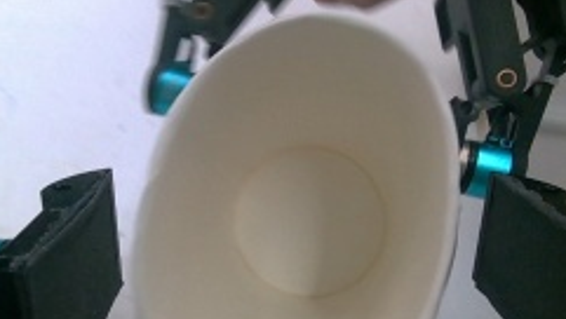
If I'm looking through this camera, how far away is the spot at (259, 186)? Answer in mm. -> About 132 mm
If I'm looking through this camera, how far away is the spot at (454, 22)? Answer in mm. -> About 149 mm
If I'm looking through this camera, how far away is the spot at (92, 207)? Answer in mm. -> About 88 mm
If I'm looking through this camera, how far away is the spot at (386, 165)? Answer in mm. -> About 118 mm
If I'm looking through this camera, how far away is the spot at (160, 195)? Answer in mm. -> About 105 mm
If I'm looking through this camera, how far away is the spot at (99, 116)? Answer in mm. -> About 331 mm
How much distance separates the camera from the spot at (92, 184)? Answer in mm. -> About 94 mm
If you measured straight from the spot at (259, 186) to the spot at (386, 165) with a ruler, what would you get? Answer in mm. -> About 33 mm
